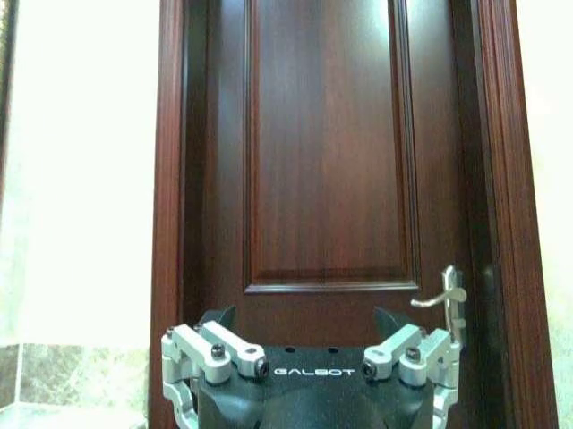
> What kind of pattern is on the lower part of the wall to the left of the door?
A mottled, marble-like pattern
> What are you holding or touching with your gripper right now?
My gripper isn't holding or touching anything.
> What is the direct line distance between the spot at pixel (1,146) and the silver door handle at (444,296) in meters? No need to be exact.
1.11 m
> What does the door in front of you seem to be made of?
Dark reddish-brown wood
